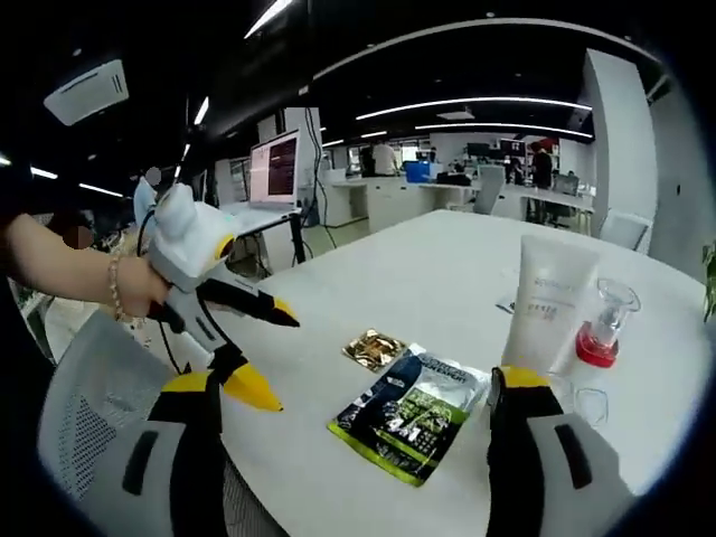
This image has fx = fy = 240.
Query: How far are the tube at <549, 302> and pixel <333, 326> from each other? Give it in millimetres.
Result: 311
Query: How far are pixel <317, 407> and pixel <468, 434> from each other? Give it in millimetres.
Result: 166
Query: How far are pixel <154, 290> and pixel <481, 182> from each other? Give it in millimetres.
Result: 2517
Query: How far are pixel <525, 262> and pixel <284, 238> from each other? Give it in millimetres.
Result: 2205
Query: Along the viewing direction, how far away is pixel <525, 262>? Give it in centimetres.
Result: 12.4
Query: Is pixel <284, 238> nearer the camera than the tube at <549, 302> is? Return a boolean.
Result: false
